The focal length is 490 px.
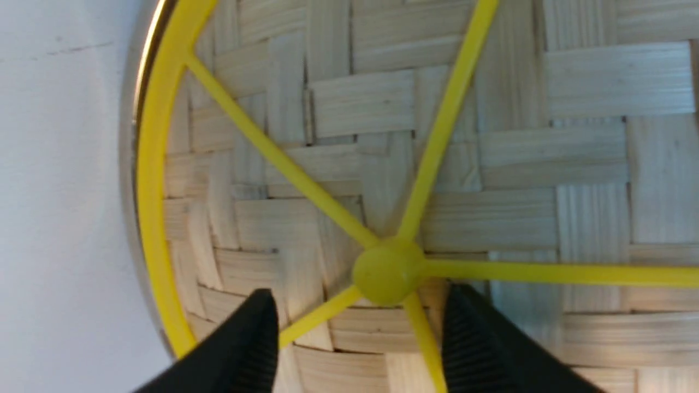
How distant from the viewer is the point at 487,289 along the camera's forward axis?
11.7 centimetres

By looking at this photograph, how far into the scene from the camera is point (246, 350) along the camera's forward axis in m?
0.09

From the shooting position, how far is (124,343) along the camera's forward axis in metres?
0.24

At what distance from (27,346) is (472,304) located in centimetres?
17.8

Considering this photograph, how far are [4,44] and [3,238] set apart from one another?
2.59 inches

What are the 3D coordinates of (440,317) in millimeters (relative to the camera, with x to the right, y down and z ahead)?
(22, 29, 123)

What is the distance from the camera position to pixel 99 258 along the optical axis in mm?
209

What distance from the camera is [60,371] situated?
0.21 m

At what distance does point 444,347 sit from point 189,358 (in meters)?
0.06

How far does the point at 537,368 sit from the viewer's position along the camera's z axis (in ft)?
0.27

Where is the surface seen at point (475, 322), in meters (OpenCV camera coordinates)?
(0.024, 0.024, 0.097)

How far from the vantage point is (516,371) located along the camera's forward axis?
3.15 inches

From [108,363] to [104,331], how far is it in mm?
19

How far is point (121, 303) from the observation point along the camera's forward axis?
0.745 feet

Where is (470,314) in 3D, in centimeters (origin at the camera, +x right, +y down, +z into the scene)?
(2.4, 2.3, 10.1)

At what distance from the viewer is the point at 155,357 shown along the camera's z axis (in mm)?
257
